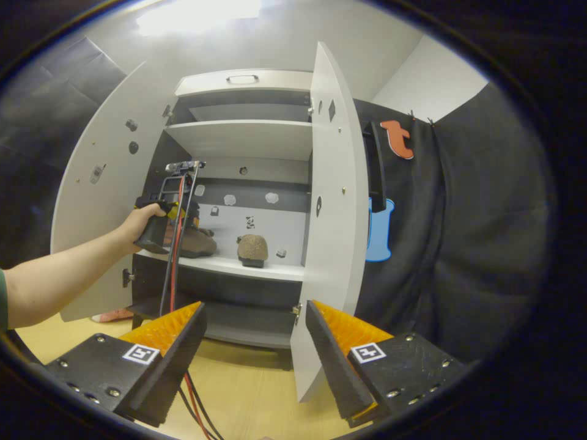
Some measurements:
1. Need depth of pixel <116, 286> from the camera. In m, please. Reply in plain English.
That's 0.316 metres.
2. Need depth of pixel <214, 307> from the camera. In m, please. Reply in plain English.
That's 0.557 metres.
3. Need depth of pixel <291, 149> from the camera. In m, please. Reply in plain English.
That's 0.666 metres.
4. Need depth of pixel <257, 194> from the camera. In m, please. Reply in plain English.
That's 0.732 metres.
